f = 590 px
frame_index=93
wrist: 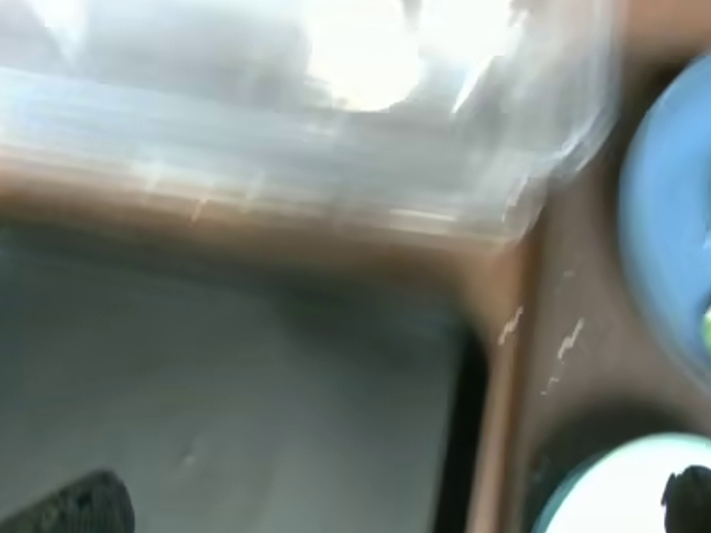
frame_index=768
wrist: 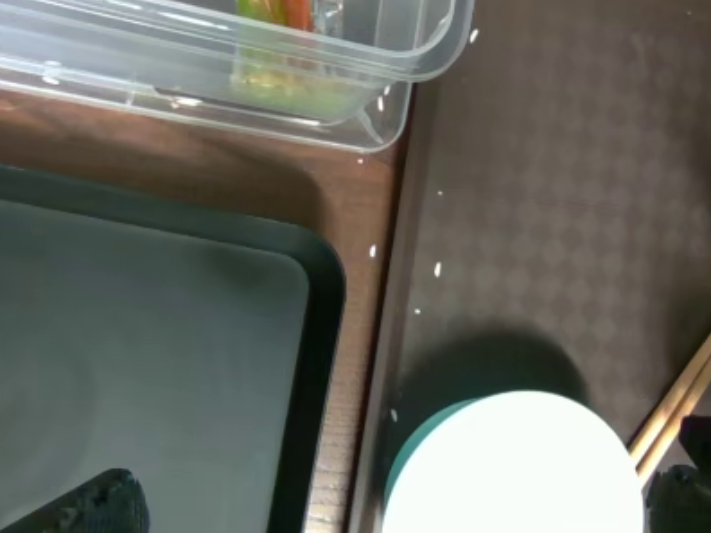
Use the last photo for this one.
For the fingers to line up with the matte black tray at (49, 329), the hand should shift fourteen centimetres left.
